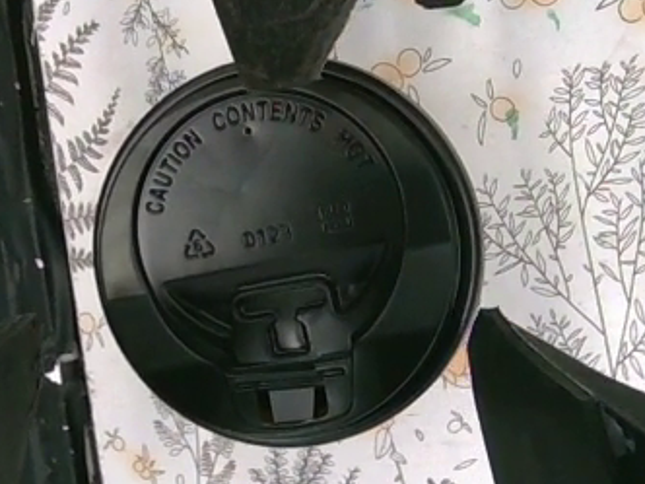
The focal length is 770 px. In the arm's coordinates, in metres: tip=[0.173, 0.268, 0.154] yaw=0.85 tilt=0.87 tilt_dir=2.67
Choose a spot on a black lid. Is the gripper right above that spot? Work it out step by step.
Black lid: at (290, 257)
Going straight down, the gripper lands at: (277, 322)
Gap right in the picture ≈ 0.003 m
Gap up in the picture ≈ 0.015 m
Picture right, in the arm's axes = (cos(yaw), sin(yaw)) = (cos(0.85), sin(0.85)) = (0.660, 0.751)
Picture up, in the arm's axes = (-sin(yaw), cos(yaw)) = (-0.751, 0.660)
Move = gap right × picture right + gap up × picture up = 0.003 × (0.660, 0.751) + 0.015 × (-0.751, 0.660) = (-0.009, 0.012) m
Goal = tip + move = (0.173, 0.268) + (-0.009, 0.012) = (0.164, 0.280) m
Distance to move = √((-0.009)² + 0.012²) = 0.015 m
Lined up (within 0.02 m)? 0.015 < 0.02, so yes
